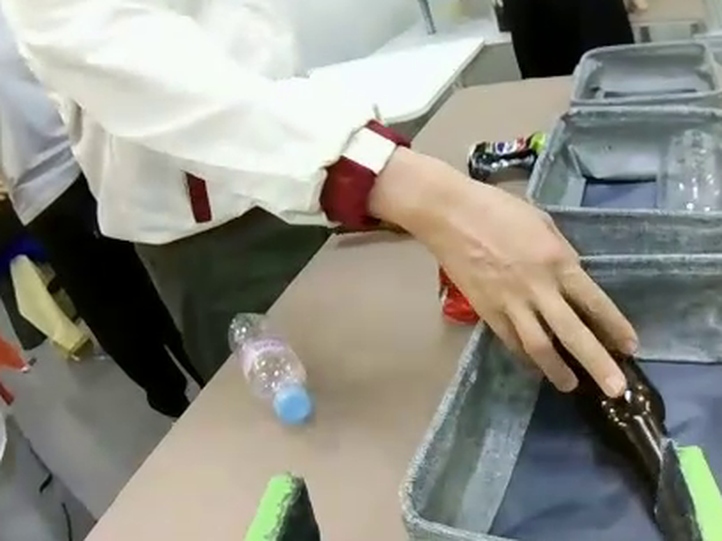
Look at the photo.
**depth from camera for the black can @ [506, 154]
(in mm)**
The depth is 861 mm.

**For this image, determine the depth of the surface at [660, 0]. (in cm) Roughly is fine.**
196 cm, roughly.

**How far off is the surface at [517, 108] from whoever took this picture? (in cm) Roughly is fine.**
It's roughly 110 cm from the lens.

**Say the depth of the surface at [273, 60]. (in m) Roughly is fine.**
Around 0.82 m.

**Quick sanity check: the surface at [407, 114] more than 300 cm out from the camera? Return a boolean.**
false

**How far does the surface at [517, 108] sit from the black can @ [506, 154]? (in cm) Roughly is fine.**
It comes to 29 cm.

